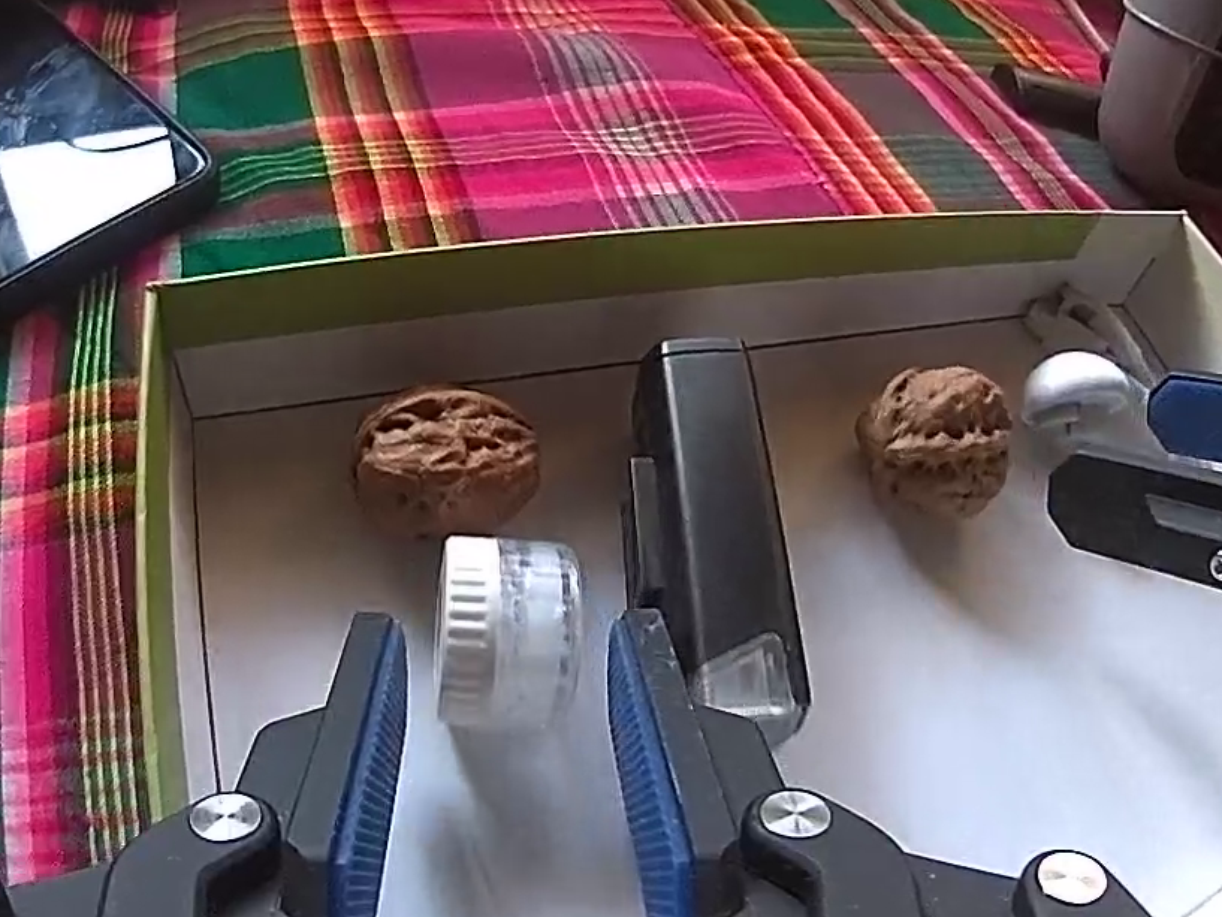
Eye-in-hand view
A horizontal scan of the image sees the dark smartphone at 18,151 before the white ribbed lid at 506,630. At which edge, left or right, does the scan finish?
right
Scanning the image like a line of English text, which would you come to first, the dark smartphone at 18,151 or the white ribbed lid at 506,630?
the dark smartphone
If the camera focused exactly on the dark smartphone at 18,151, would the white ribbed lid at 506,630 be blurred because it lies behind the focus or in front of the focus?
in front of the focus
